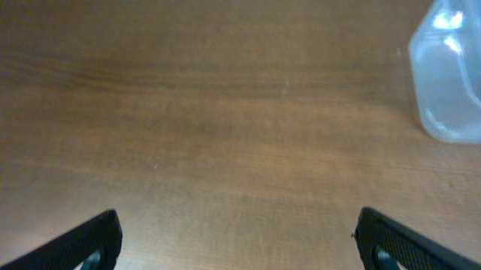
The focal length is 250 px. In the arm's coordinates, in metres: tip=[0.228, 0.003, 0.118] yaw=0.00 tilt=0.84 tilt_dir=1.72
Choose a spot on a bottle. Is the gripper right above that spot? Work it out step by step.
Bottle: at (445, 44)
Going straight down, the gripper lands at: (264, 226)
Offset right in the picture ≈ 0.185 m
Offset up in the picture ≈ 0.171 m
Picture right, in the arm's axes = (cos(yaw), sin(yaw)) = (cos(0.00), sin(0.00)) = (1.000, 0.000)
Picture up, in the arm's axes = (-sin(yaw), cos(yaw)) = (0.000, 1.000)
Move = offset right × picture right + offset up × picture up = 0.185 × (1.000, 0.000) + 0.171 × (0.000, 1.000) = (0.185, 0.171) m
Target = tip + move = (0.228, 0.003) + (0.185, 0.171) = (0.413, 0.174) m
Length of the move = √(0.185² + 0.171²) = 0.252 m
Lined up (within 0.02 m)? 0.252 ≥ 0.02, so no
